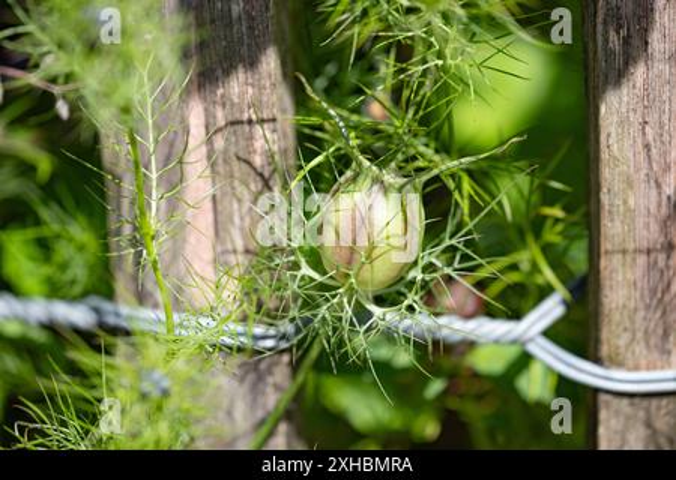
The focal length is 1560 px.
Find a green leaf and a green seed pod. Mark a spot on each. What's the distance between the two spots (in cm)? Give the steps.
Green leaf: pixel (491, 359), depth ≈ 39.3 cm
Green seed pod: pixel (371, 230), depth ≈ 32.2 cm
Offset in the image plane ≈ 4.5 cm
Depth offset = 39.3 - 32.2 = 7.1 cm
Straight-line distance = √(offset in the image plane² + depth offset²) = √(4.5² + 7.1²) = 8.4 cm
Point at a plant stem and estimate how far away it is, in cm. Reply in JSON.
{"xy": [149, 231], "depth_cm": 31.8}
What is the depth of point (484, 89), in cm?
37.4
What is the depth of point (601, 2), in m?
0.317
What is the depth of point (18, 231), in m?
0.410
